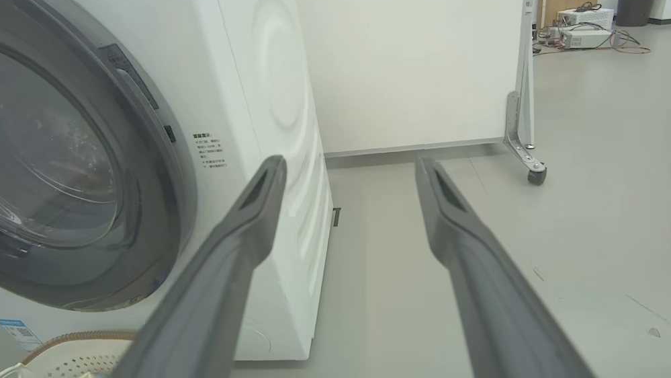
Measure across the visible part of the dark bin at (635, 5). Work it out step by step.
Physical span ≈ 20.7 cm
Opposite edges: (618, 4), (651, 6)
Apparent span = √((651 - 618)² + (6 - 4)²) = 33 px
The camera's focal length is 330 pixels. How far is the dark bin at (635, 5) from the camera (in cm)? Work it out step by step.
Depth = focal length × physical span / apparent span = 330 × 20.7 / 33 = 207.0 cm
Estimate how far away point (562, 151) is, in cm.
99.7
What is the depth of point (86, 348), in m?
0.50
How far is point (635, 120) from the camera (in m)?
1.10
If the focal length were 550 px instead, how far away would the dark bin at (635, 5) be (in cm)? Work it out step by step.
Depth = focal length × physical span / apparent span = 550 × 20.7 / 33 = 345.0 cm
